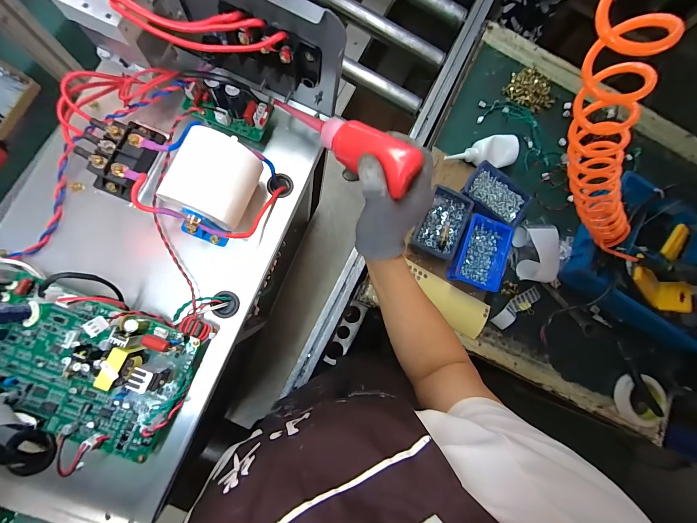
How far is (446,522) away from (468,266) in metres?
0.554

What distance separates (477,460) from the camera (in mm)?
220

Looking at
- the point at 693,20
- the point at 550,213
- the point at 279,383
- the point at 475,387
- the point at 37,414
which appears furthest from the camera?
the point at 693,20

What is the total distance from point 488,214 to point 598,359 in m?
0.431

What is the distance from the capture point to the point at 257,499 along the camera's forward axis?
23.4 centimetres

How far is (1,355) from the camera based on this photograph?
0.919ft

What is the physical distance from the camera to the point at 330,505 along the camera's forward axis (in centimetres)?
21.5

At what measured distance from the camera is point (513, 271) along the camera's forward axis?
2.294ft

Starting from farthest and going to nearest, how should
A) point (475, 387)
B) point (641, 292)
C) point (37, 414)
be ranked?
1. point (641, 292)
2. point (475, 387)
3. point (37, 414)

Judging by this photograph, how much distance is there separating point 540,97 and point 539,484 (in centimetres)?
86.2

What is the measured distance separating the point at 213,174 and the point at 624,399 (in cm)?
95.2

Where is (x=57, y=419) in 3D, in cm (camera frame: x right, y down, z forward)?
(-26.2, 14.2, 28.2)

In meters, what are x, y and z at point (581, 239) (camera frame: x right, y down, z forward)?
(0.523, -0.050, 0.705)

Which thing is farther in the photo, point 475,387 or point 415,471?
point 475,387

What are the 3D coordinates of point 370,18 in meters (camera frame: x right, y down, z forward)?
(0.056, -0.618, 0.798)

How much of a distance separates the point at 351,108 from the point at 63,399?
116.8 centimetres

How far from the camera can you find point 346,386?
0.480m

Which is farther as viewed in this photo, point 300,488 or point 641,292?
point 641,292

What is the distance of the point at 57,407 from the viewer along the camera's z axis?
0.282 meters

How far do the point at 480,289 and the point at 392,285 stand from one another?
38.6 centimetres

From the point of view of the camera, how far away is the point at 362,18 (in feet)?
2.637

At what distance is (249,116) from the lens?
1.066ft

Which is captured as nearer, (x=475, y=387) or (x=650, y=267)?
(x=475, y=387)
